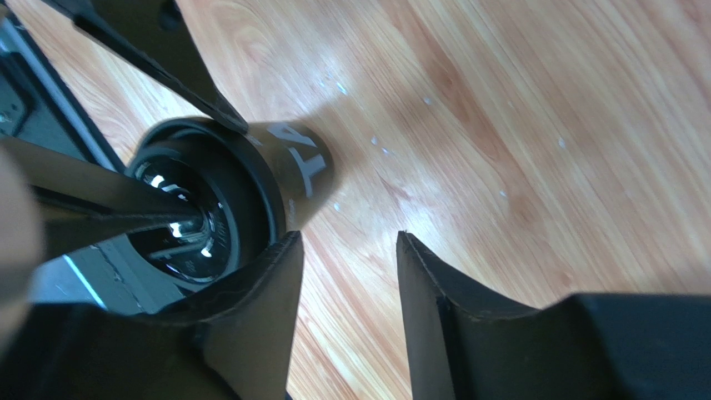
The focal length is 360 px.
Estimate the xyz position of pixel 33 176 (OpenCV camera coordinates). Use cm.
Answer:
(-8.3, -0.6, 9.3)

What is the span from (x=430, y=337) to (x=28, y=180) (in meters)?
0.11

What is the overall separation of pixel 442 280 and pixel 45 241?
0.323 feet

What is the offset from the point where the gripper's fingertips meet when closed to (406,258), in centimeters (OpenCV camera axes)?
(2.0, 0.3, -2.7)

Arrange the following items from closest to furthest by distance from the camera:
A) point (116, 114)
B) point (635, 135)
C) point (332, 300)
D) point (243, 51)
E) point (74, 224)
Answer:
point (74, 224)
point (635, 135)
point (243, 51)
point (332, 300)
point (116, 114)

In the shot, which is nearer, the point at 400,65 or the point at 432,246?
the point at 400,65

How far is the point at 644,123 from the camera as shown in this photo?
6.81 inches

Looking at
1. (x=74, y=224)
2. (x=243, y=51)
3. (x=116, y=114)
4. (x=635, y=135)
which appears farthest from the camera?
(x=116, y=114)

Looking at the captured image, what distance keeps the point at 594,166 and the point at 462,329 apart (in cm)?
17.0

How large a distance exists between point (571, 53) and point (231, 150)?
0.17 metres

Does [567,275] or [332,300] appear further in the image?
[332,300]

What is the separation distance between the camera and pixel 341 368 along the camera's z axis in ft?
0.98

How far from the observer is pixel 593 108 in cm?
17.9

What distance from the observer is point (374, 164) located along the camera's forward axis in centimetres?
23.2

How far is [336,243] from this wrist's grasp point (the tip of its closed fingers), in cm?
11.4

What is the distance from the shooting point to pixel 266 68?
9.41 inches

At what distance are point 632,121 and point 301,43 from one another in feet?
0.61

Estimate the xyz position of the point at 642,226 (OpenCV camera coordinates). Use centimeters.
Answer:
(15.4, 1.5, 18.7)

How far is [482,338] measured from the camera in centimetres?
5.2

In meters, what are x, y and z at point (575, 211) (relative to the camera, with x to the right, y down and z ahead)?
(0.124, 0.007, 0.196)

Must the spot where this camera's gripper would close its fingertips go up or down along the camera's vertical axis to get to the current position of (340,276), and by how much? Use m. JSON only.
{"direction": "down", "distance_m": 0.042}

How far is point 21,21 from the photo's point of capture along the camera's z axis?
0.31 meters

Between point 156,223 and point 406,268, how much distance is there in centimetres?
9.1

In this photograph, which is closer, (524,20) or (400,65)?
(524,20)

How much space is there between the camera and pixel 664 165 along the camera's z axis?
0.17m

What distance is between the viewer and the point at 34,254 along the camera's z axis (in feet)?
0.28

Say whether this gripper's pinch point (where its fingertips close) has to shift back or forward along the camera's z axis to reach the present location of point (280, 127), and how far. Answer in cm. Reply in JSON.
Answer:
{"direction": "forward", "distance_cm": 4.9}
